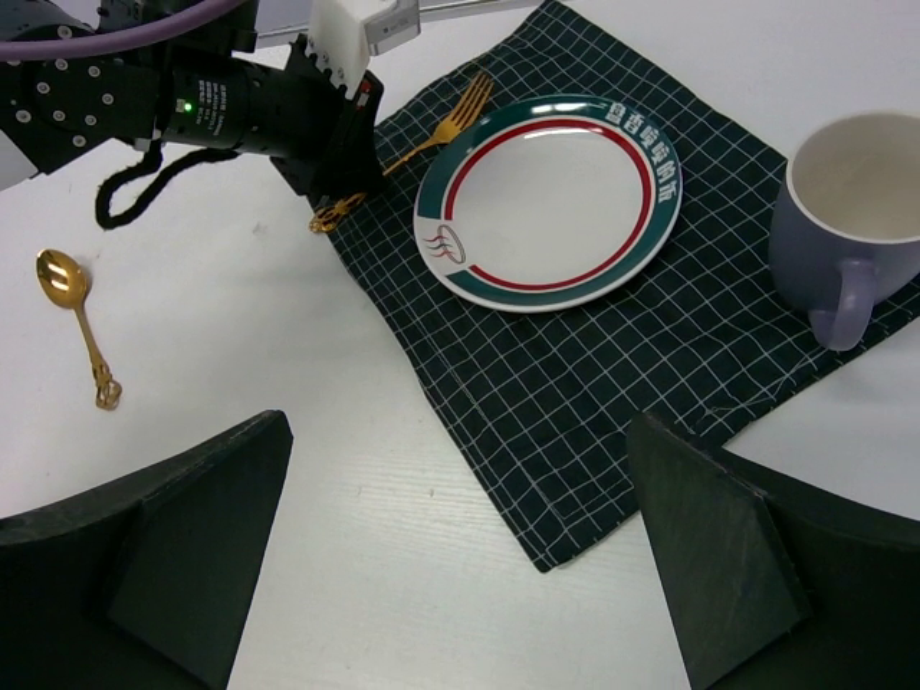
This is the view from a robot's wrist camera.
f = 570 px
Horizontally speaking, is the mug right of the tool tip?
Yep.
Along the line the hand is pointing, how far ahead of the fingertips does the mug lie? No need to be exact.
197 mm.
